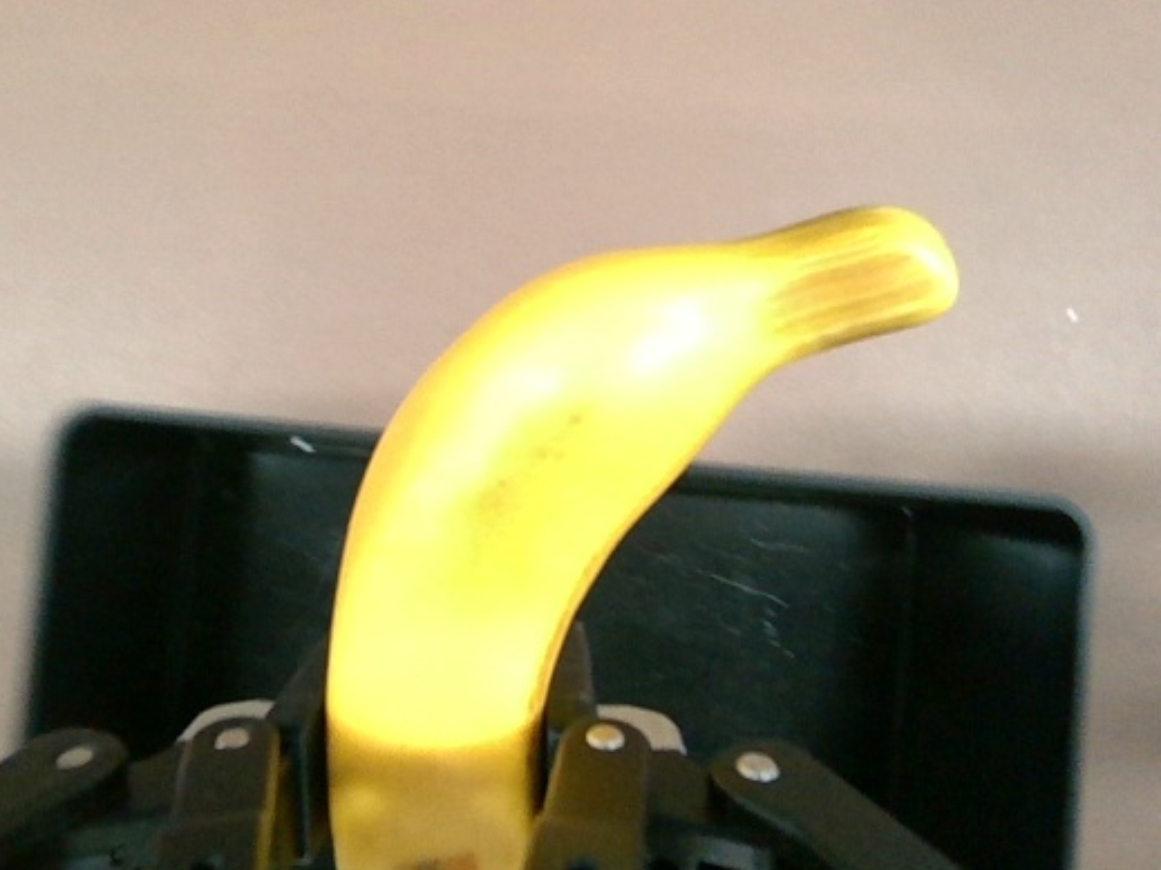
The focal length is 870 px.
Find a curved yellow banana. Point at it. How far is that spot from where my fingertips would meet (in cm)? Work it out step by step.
Where the fingertips would meet: at (451, 699), depth ≈ 16.4 cm
Curved yellow banana: at (584, 390), depth ≈ 11.7 cm
Forward = object depth - fingertip depth = 11.7 - 16.4 = -4.7 cm
Right of the fingertips ≈ 2.1 cm
Down from the fingertips ≈ -6.0 cm
Total distance = √(forward² + right² + down²) = √((-4.7)² + 2.1² + (-6.0)²) = 7.9 cm
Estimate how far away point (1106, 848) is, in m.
0.347
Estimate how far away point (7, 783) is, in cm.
10.4
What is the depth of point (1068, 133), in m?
0.364
